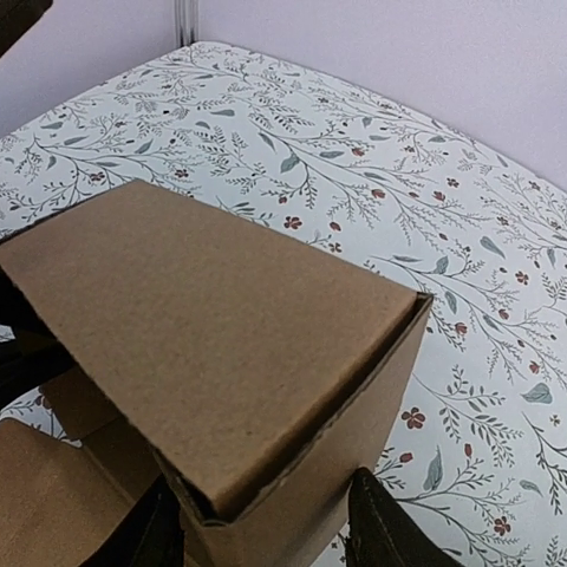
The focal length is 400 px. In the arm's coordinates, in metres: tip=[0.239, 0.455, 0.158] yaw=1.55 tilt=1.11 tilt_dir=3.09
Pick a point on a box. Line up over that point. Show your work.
Box: pixel (245, 357)
Going straight down, the gripper lands at: (262, 488)
Error right in the picture ≈ -0.004 m
Error up in the picture ≈ 0.013 m
Picture right, in the arm's axes = (cos(yaw), sin(yaw)) = (cos(1.55), sin(1.55)) = (0.021, 1.000)
Picture up, in the arm's axes = (-sin(yaw), cos(yaw)) = (-1.000, 0.021)
Move = error right × picture right + error up × picture up = -0.004 × (0.021, 1.000) + 0.013 × (-1.000, 0.021) = (-0.013, -0.004) m
Target = tip + move = (0.239, 0.455) + (-0.013, -0.004) = (0.226, 0.451) m
Length of the move = √((-0.013)² + (-0.004)²) = 0.014 m
Lined up before the move (within 0.02 m)? 0.014 < 0.02, so yes
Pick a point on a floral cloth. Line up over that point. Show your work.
Floral cloth: pixel (507, 460)
Going straight down, the gripper lands at: (262, 488)
Error right in the picture ≈ 0.186 m
Error up in the picture ≈ 0.025 m
Picture right, in the arm's axes = (cos(yaw), sin(yaw)) = (cos(1.55), sin(1.55)) = (0.021, 1.000)
Picture up, in the arm's axes = (-sin(yaw), cos(yaw)) = (-1.000, 0.021)
Move = error right × picture right + error up × picture up = 0.186 × (0.021, 1.000) + 0.025 × (-1.000, 0.021) = (-0.021, 0.187) m
Target = tip + move = (0.239, 0.455) + (-0.021, 0.187) = (0.218, 0.642) m
Length of the move = √((-0.021)² + 0.187²) = 0.188 m
Lined up before the move (within 0.02 m)? 0.188 ≥ 0.02, so no
